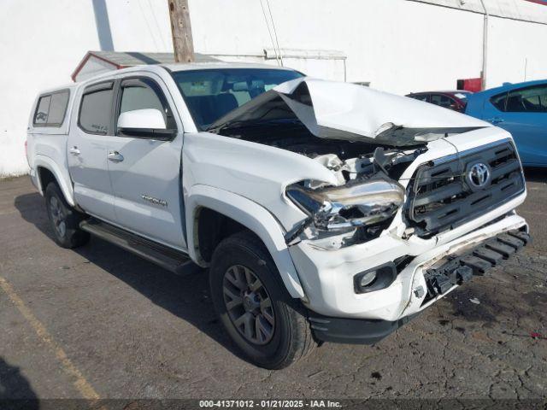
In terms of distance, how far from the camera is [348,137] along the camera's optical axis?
2836mm

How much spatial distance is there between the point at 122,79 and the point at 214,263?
6.83 feet

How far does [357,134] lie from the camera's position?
270cm

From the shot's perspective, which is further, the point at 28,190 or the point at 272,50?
the point at 272,50

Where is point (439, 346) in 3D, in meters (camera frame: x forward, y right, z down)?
(3.08, 1.11, 0.94)

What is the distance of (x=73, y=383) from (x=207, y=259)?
3.84 feet

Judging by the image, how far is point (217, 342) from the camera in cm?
336

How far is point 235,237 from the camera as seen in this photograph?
2.88 metres

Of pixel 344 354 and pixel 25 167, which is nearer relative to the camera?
pixel 344 354

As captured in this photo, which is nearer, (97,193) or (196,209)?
(196,209)

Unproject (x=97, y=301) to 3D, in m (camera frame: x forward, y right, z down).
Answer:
(4.26, -1.62, 0.88)

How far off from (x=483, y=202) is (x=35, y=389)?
3.07 meters

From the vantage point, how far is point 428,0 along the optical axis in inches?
906

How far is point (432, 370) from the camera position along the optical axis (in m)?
2.84

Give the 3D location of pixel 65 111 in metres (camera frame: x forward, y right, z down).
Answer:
(5.19, -2.33, -1.05)

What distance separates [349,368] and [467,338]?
2.85 feet

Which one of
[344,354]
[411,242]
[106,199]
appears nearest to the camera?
[411,242]

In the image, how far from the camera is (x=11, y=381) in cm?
307

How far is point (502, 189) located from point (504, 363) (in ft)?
3.62

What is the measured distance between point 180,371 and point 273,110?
74.6 inches

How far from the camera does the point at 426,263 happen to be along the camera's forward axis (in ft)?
8.58

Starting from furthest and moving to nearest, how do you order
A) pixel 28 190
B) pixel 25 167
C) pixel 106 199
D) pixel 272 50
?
pixel 272 50 → pixel 25 167 → pixel 28 190 → pixel 106 199

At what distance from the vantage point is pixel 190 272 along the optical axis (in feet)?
11.2
